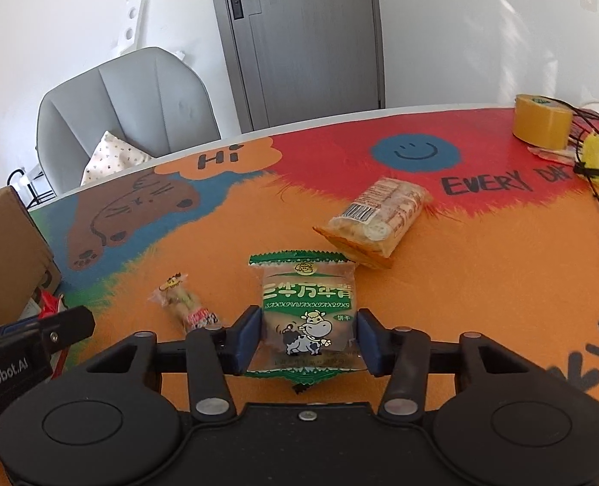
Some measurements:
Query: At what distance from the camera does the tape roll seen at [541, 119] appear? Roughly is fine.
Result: 268 millimetres
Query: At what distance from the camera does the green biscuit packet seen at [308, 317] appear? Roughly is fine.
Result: 130 millimetres
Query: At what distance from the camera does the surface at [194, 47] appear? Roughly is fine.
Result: 1392 millimetres
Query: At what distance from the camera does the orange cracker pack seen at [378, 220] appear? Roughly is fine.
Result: 182 millimetres
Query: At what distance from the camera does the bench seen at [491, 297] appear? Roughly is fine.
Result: 163 millimetres
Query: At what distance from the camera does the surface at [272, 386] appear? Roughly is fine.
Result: 147 millimetres
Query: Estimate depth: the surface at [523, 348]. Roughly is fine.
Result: 135 millimetres
